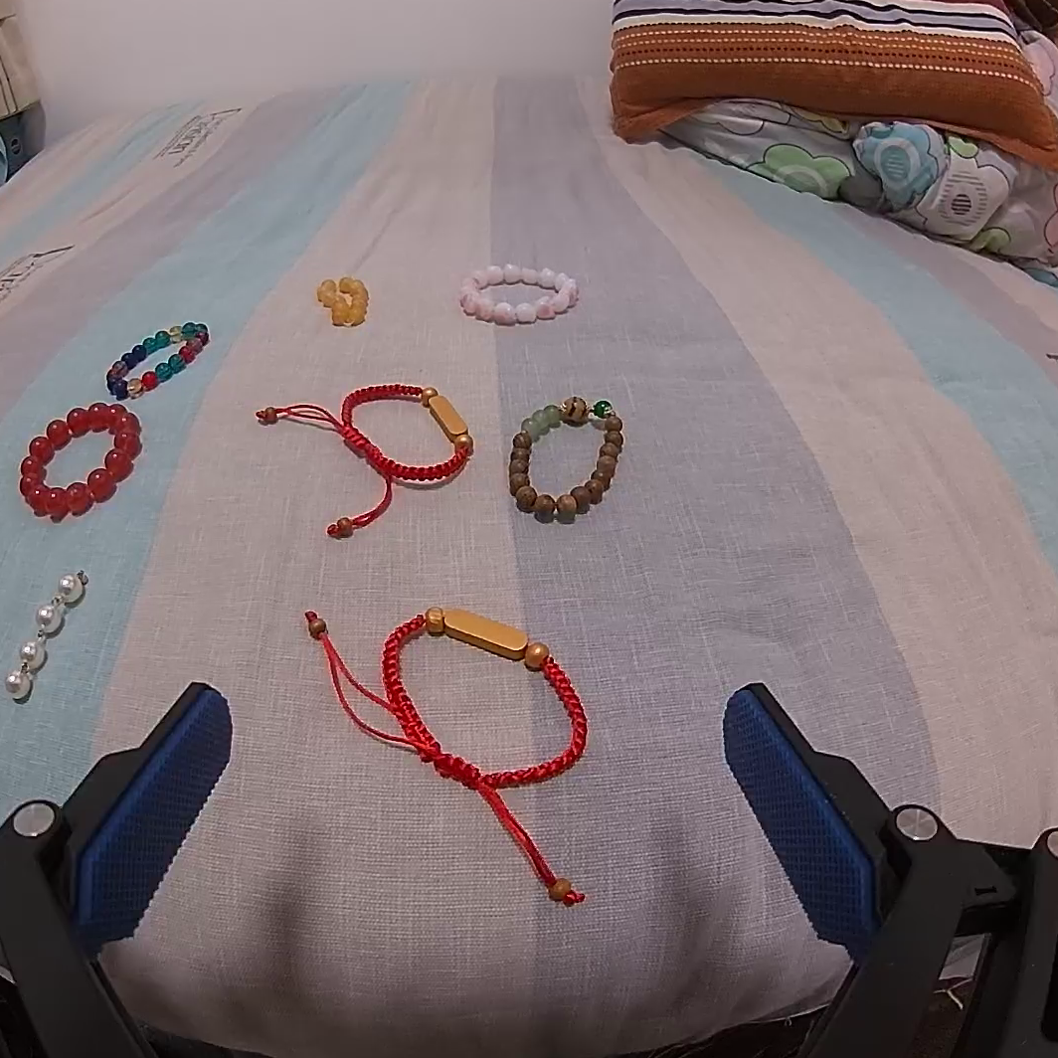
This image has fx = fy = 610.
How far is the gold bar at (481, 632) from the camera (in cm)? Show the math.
Real size ≈ 2.8 cm
Endpoints: (444, 619), (525, 648)
Apparent size = √((525 − 444)² + (648 − 619)²) = 86 px
Distance from the camera = focal length × real size / apparent size = 610 × 2.8 / 86 = 19.9 cm
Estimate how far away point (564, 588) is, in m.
0.213
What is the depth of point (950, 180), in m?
0.492
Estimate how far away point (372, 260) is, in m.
0.407
